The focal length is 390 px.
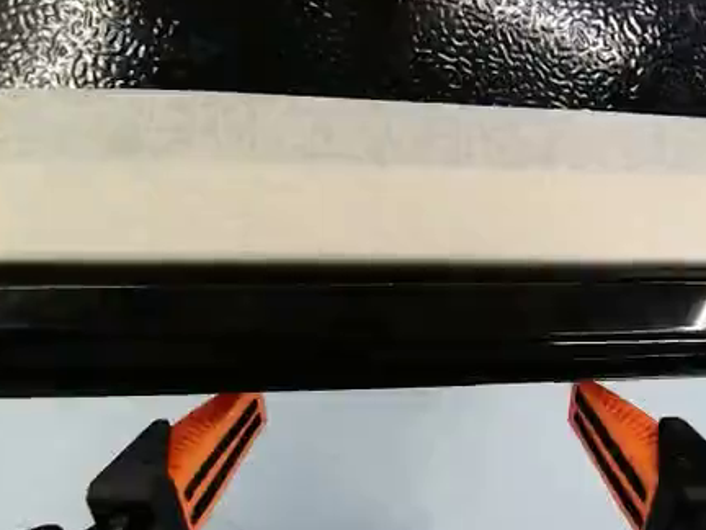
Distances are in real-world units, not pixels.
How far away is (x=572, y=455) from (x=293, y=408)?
67.3 centimetres

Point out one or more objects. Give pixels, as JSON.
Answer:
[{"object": "pale strip", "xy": [414, 184]}]

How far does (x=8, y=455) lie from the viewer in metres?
0.901

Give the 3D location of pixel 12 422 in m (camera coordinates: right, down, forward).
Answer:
(-0.729, 0.344, 0.912)

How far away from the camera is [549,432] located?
0.841 meters

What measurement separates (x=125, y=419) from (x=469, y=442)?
2.529ft

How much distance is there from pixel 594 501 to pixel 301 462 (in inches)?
27.64

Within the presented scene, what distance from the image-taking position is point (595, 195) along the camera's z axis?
12.0 centimetres

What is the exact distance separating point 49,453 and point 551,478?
3.689ft

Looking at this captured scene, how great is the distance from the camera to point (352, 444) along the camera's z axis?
86.7 centimetres

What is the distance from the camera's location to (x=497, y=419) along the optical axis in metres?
0.854

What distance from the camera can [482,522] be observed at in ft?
2.677

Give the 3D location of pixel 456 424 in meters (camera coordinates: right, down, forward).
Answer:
(0.243, 0.374, 0.858)

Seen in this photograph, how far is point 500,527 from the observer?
811mm

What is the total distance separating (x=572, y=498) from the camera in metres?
0.812
